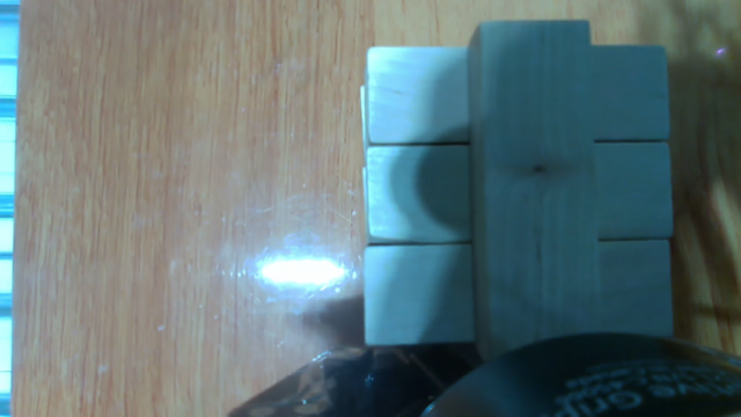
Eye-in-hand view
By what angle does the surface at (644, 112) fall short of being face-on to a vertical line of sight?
2°
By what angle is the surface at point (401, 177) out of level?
2°
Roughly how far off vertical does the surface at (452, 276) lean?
87°
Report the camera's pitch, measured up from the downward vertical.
3°
